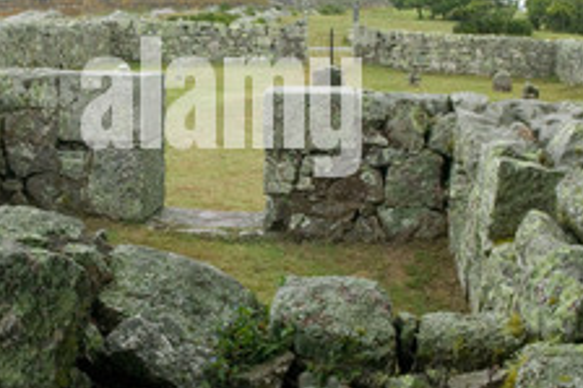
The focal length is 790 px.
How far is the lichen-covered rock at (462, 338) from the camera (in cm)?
266.2
